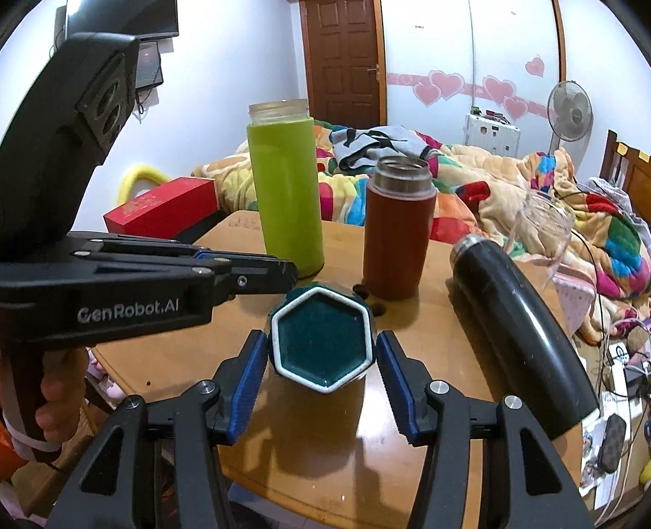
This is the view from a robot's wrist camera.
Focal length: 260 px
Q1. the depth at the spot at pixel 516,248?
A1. Approx. 8.7 in.

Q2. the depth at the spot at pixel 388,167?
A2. Approx. 7.4 in.

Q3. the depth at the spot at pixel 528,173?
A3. Approx. 28.0 in.

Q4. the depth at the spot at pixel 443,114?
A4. Approx. 66.7 in.

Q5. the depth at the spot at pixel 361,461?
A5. Approx. 5.2 in.

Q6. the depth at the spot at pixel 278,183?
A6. Approx. 8.6 in.

